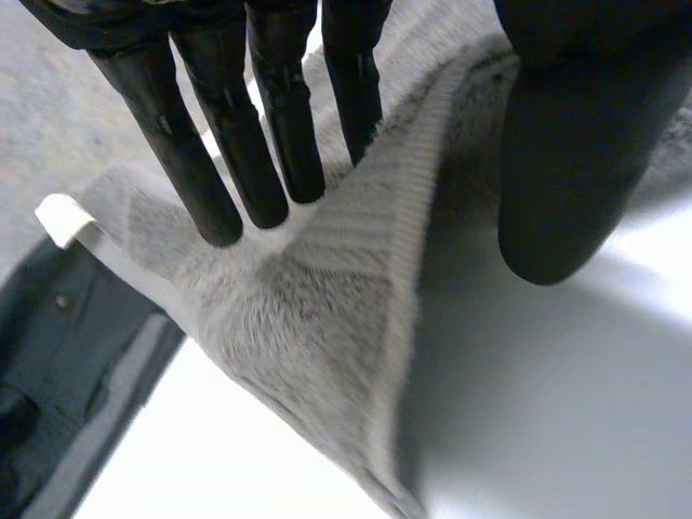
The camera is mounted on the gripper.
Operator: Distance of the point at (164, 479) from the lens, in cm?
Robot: 19.3 cm
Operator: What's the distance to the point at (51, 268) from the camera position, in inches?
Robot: 13.9 in
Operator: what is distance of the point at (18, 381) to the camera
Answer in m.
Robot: 0.339 m
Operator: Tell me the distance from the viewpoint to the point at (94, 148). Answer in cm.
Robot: 59.0 cm
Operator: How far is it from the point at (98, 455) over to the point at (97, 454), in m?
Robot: 0.001 m
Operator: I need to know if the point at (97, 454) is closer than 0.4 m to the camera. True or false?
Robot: true
